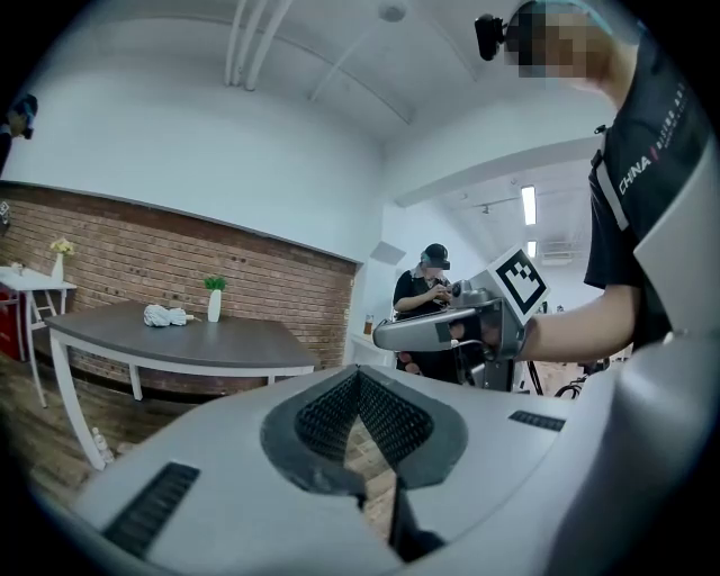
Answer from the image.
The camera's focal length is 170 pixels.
- How far back from the lens is pixel (x=288, y=352) (m)?
- 0.7 m
- What's the distance from my viewpoint to pixel (x=420, y=299) (m)?
- 1.3 m
- Depth of pixel (x=258, y=294) from the viewer (m)?
- 1.2 m
- What distance separates pixel (x=312, y=192) from the camera (m)?
- 1.4 m
- Tell me the distance between pixel (x=486, y=213) and pixel (x=269, y=348). (in m)
- 3.7 m
